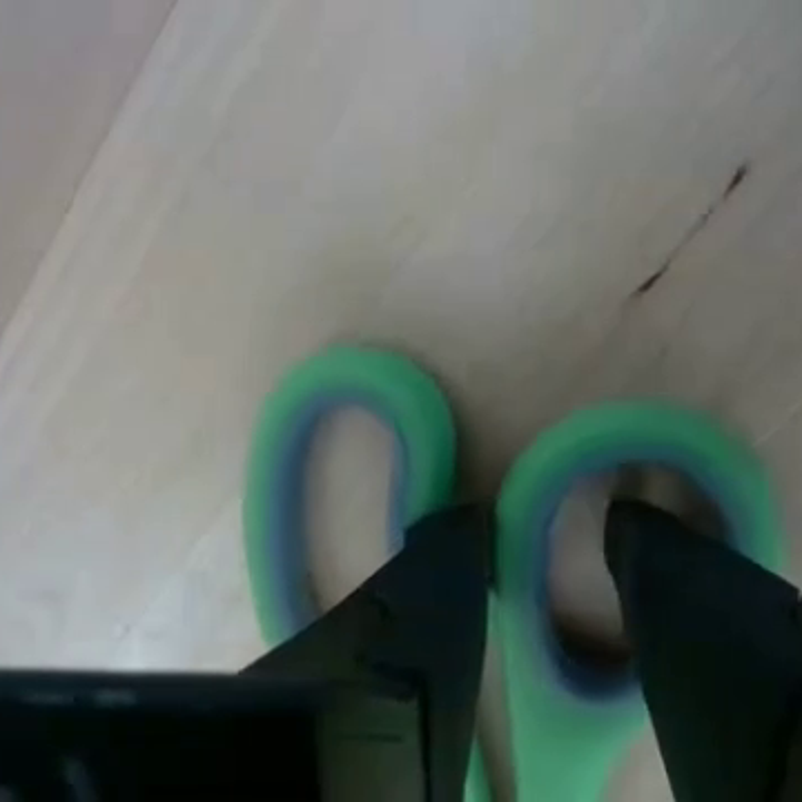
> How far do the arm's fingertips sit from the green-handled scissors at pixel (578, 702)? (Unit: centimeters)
Looks like 2.4 centimeters.
